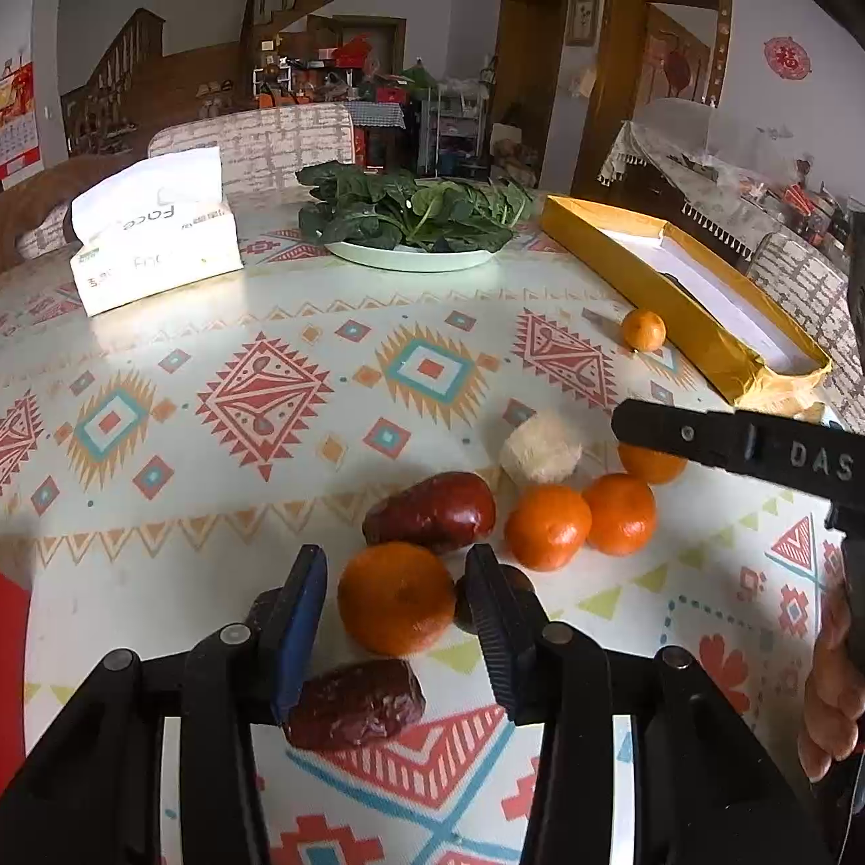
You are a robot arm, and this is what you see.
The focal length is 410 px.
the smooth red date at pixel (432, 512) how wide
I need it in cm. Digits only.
2.7
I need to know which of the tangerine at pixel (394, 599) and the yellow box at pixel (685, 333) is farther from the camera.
yellow box
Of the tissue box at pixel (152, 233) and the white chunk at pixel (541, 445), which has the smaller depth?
white chunk
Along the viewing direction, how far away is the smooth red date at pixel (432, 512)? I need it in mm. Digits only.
136
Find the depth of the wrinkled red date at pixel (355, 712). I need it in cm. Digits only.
9.4
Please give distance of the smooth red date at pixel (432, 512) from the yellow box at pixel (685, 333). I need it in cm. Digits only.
26.9
